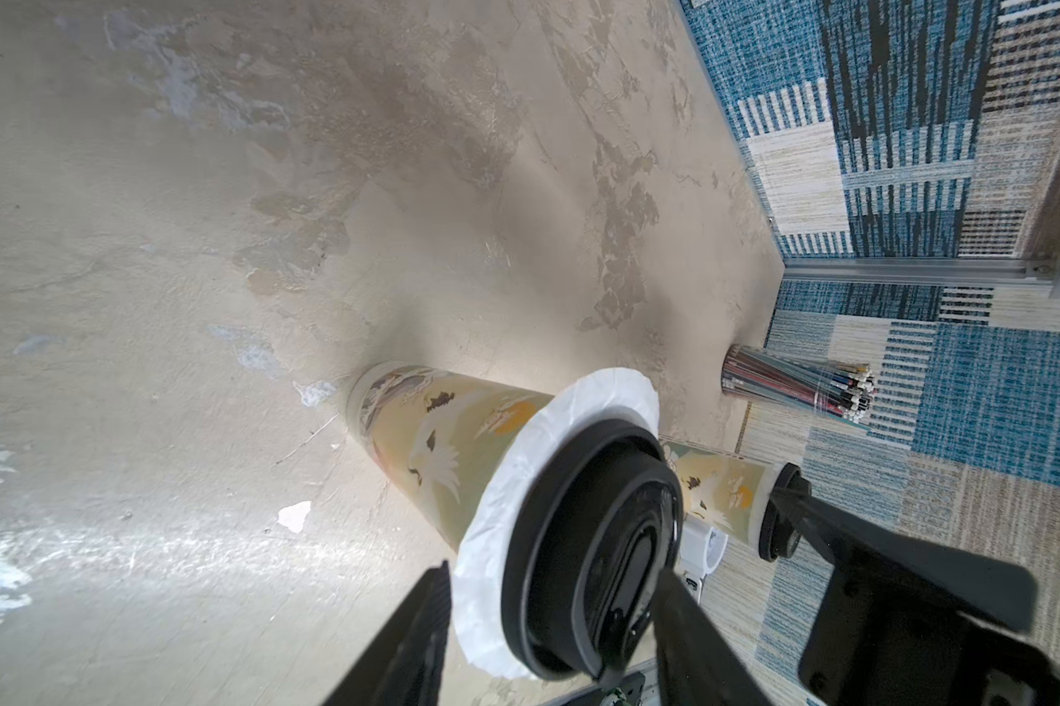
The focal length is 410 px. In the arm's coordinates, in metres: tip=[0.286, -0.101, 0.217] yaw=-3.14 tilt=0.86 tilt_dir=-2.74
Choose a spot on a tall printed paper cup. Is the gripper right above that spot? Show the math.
Tall printed paper cup: pixel (435, 424)
Spot straight below the gripper: (466, 532)
Offset right in the picture ≈ 0.026 m (measured parallel to the ground, though from here the point appears left of the landing spot)
Offset up in the picture ≈ 0.011 m
Picture right, in the arm's axes = (cos(yaw), sin(yaw)) = (cos(-3.14), sin(-3.14)) = (-1.000, -0.002)
Picture up, in the arm's axes = (-sin(yaw), cos(yaw)) = (0.002, -1.000)
Move = offset right · picture right + offset up · picture up = 0.026 · (-1.000, -0.002) + 0.011 · (0.002, -1.000) = (-0.026, -0.011) m
New position = tip + move = (0.286, -0.101) + (-0.026, -0.011) = (0.260, -0.112) m
Distance to move = √((-0.026)² + (-0.011)²) = 0.028 m
Lined up (within 0.02 m)? 0.028 ≥ 0.02, so no
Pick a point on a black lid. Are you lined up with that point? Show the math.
Black lid: pixel (595, 537)
Spot straight below the gripper: (466, 532)
Offset right in the picture ≈ 0.028 m
Offset up in the picture ≈ -0.004 m
Picture right, in the arm's axes = (cos(yaw), sin(yaw)) = (cos(-3.14), sin(-3.14)) = (-1.000, -0.002)
Picture up, in the arm's axes = (-sin(yaw), cos(yaw)) = (0.002, -1.000)
Move = offset right · picture right + offset up · picture up = 0.028 · (-1.000, -0.002) + (-0.004) · (0.002, -1.000) = (-0.028, 0.004) m
New position = tip + move = (0.286, -0.101) + (-0.028, 0.004) = (0.258, -0.097) m
Distance to move = √((-0.028)² + 0.004²) = 0.028 m
Lined up (within 0.02 m)? 0.028 ≥ 0.02, so no
